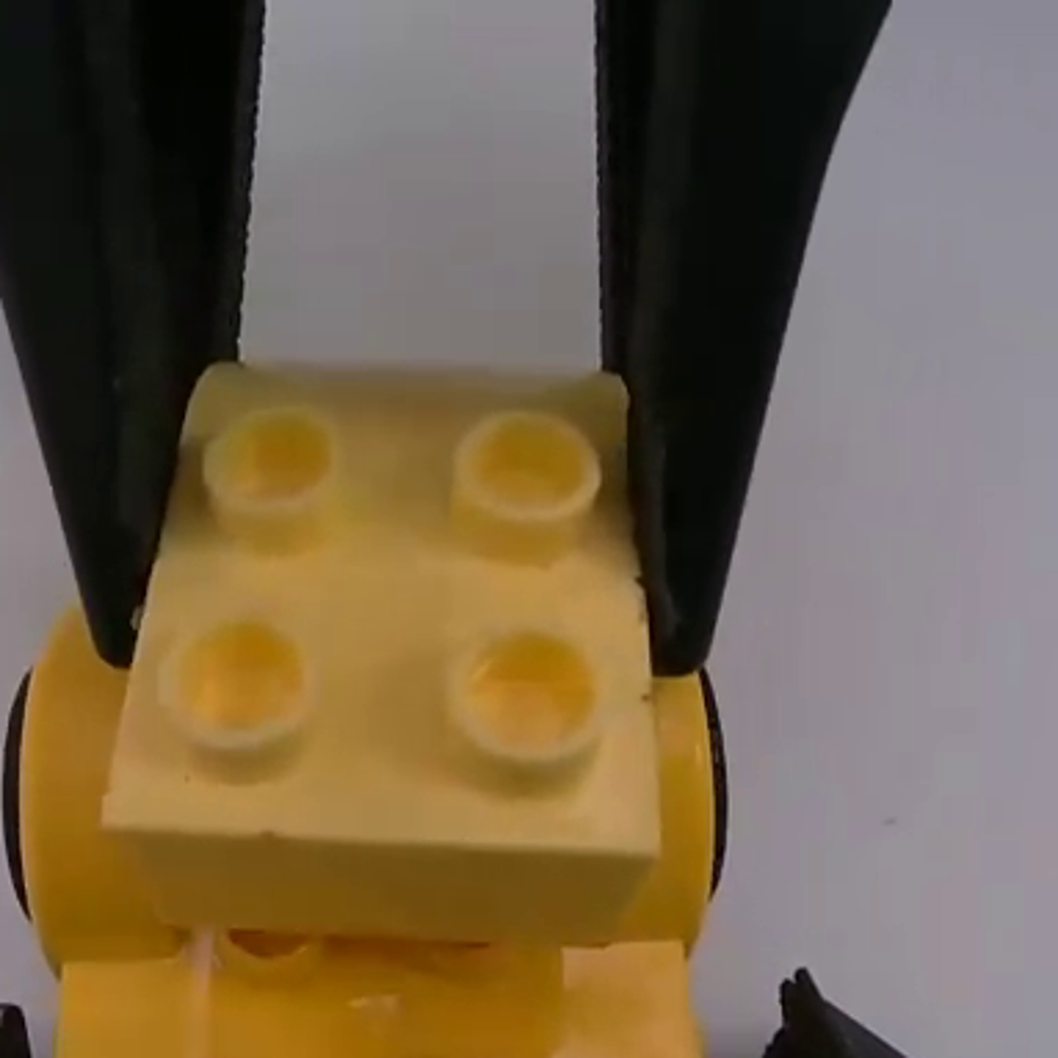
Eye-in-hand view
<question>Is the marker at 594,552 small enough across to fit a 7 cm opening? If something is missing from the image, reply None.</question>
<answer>None</answer>
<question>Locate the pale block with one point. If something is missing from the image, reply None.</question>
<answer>382,636</answer>
